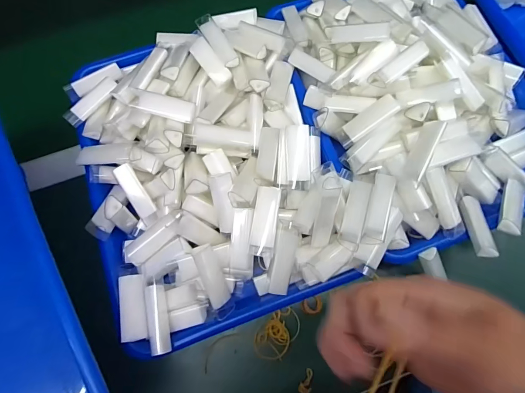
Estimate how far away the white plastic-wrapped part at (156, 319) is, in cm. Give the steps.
Endpoints: (154, 282), (161, 354)
Physical size: about 6.3 cm
Apparent size = sqrt((161 - 154)^2 + (354 - 282)^2) = 72 px
Focal length: about 350 px
Depth = focal length * physical size / apparent size = 350 * 6.3 / 72 = 30.6 cm
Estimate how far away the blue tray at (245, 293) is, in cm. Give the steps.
Endpoints: (141, 47), (217, 334)
Physical size: about 30.0 cm
Apparent size = sqrt((217 - 141)^2 + (334 - 47)^2) = 297 px
Depth = focal length * physical size / apparent size = 350 * 30.0 / 297 = 35.4 cm
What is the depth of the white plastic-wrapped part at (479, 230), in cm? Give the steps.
Endpoints: (465, 195), (489, 258)
Physical size: about 6.2 cm
Apparent size = sqrt((489 - 465)^2 + (258 - 195)^2) = 67 px
Depth = focal length * physical size / apparent size = 350 * 6.2 / 67 = 32.4 cm
